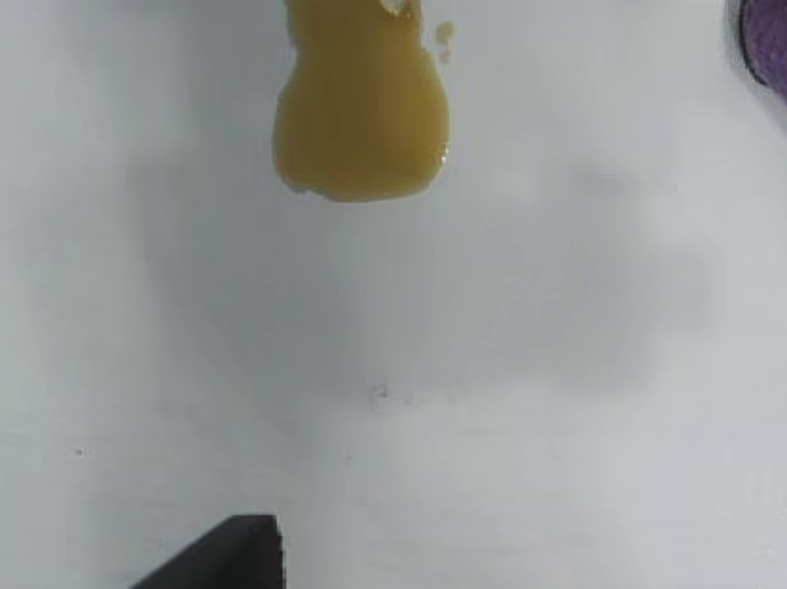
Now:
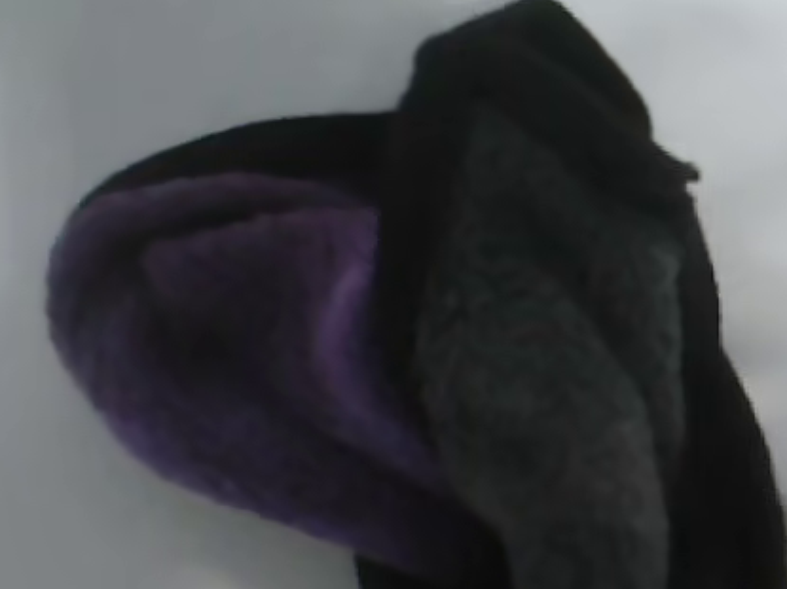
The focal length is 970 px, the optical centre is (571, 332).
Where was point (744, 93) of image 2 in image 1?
out of view
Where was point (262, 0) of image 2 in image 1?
out of view
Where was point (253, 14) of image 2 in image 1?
out of view
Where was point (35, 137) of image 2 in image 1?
out of view
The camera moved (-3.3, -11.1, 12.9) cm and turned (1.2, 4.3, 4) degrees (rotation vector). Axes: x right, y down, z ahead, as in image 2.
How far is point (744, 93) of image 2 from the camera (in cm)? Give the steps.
In image 1: out of view, so can't triangulate
Estimated depth ~ 12.9 cm
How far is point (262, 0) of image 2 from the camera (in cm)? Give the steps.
In image 1: out of view, so can't triangulate
Estimated depth ~ 13.8 cm
